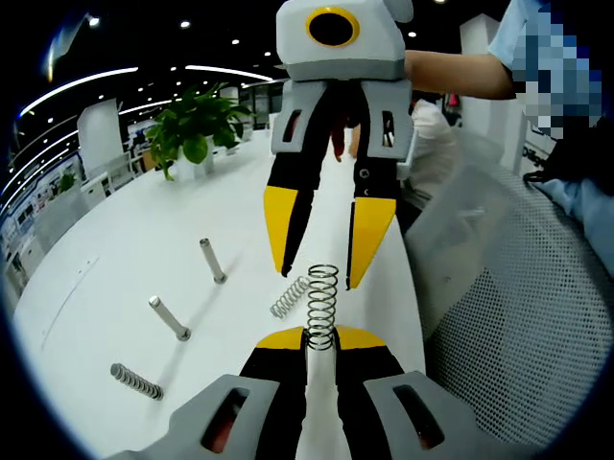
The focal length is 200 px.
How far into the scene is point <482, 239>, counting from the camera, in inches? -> about 6.9 in
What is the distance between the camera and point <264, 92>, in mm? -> about 4889 mm
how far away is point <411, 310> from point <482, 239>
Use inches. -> about 4.6 in
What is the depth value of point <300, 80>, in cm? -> about 11.1 cm
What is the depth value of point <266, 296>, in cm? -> about 20.9 cm
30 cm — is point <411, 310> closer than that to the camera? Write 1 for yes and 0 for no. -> 1
